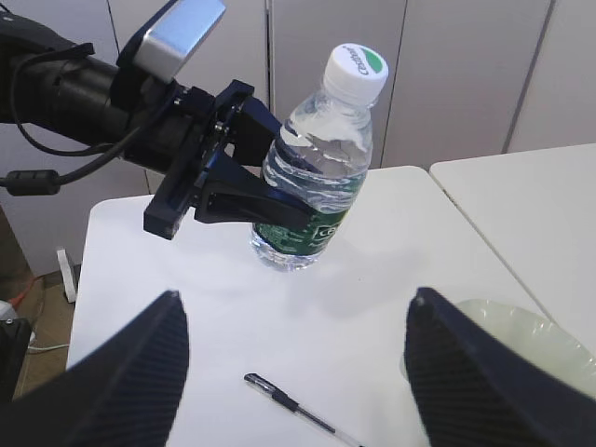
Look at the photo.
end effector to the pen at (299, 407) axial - 26.5 cm.
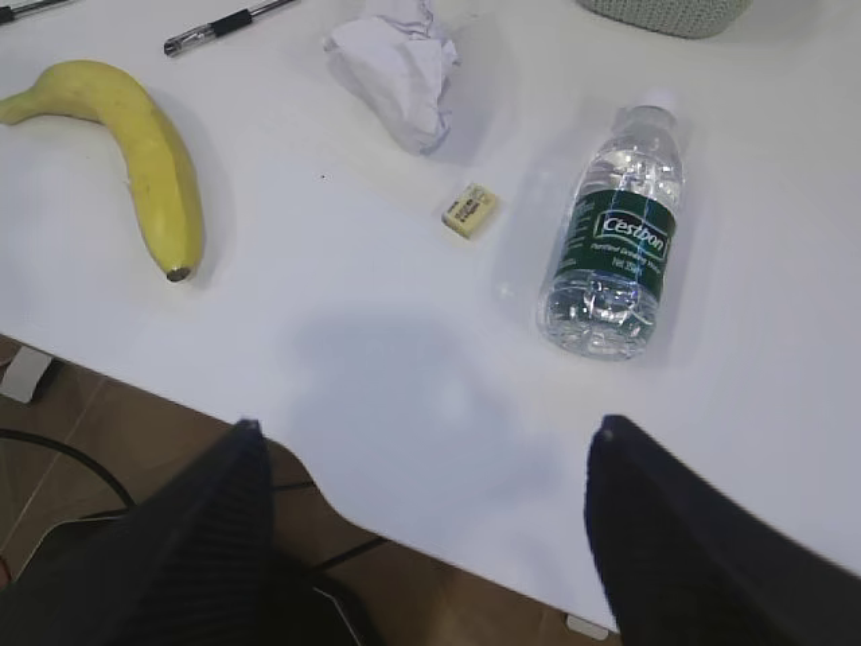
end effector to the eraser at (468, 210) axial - 30.3 cm.
